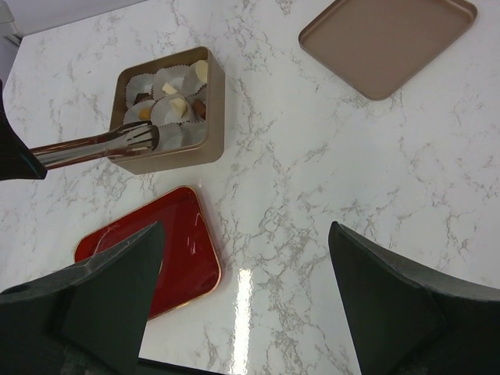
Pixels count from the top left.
Operator: depth from camera for the tan box at pixel (208, 150)
(Unit: mm) Answer in JSON.
Robot: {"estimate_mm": 457}
Operator: If I wanted my jaws lined up with the tan box at pixel (208, 150), how far would I slide sideways (mm)? Answer in JSON. Count left as positive.
Robot: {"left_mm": 56}
